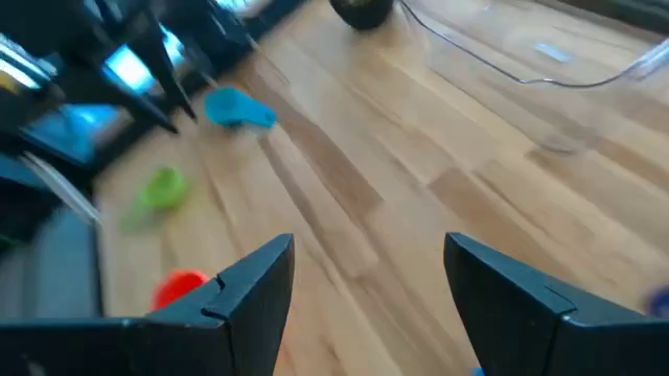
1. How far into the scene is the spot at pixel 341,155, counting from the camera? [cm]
The camera is 43.8cm from the spot at pixel 341,155.
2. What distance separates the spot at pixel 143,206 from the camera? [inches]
That's 22.0in.
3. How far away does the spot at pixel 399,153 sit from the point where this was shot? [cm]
Roughly 40.3cm from the viewpoint.
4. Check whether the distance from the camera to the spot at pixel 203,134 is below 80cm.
Yes.
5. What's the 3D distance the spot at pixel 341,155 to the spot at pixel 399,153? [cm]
7.8cm
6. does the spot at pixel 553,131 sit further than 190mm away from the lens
Yes.
